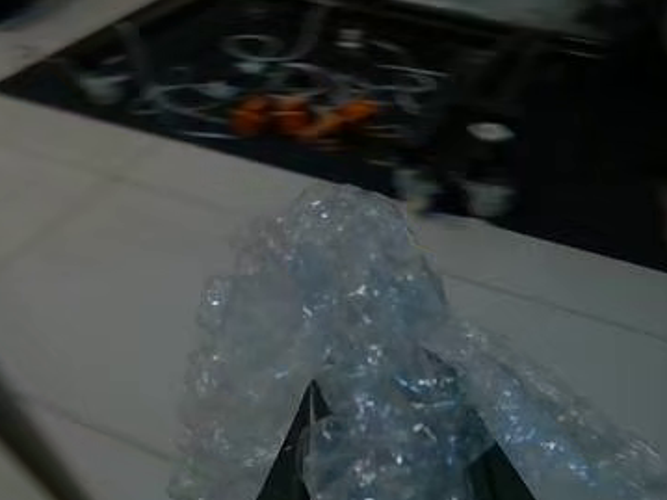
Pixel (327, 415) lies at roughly 3.6 inches from the camera.
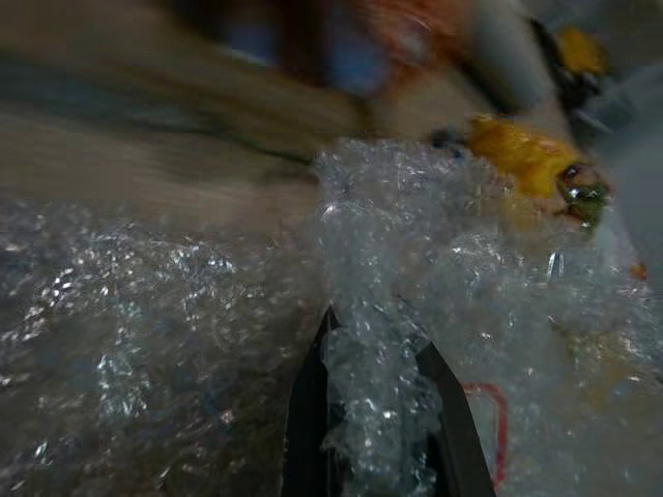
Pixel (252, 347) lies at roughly 3.8 inches from the camera.
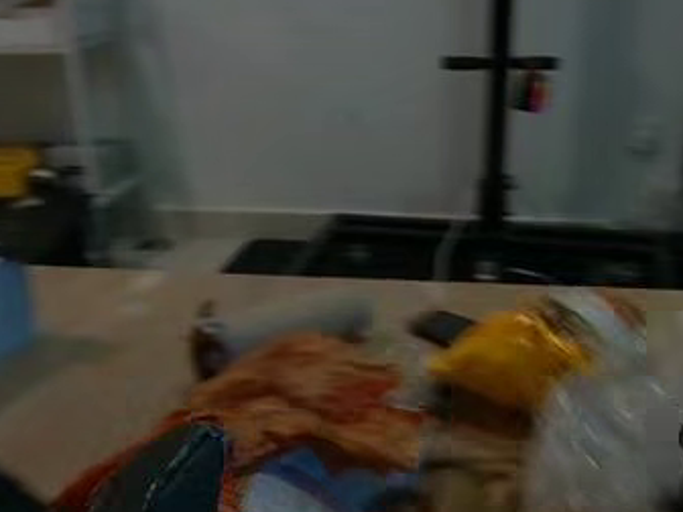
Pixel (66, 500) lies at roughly 11.2 inches from the camera.
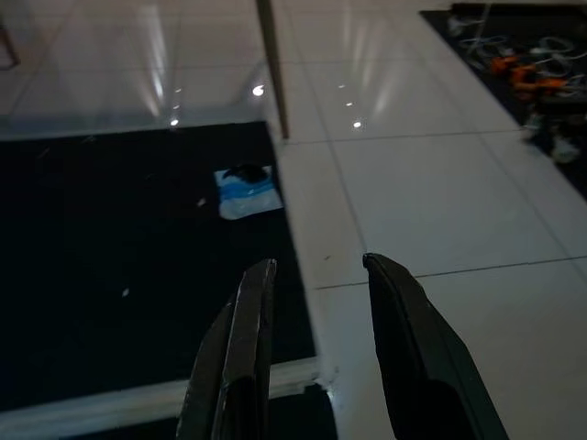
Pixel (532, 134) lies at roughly 48.1 inches from the camera.
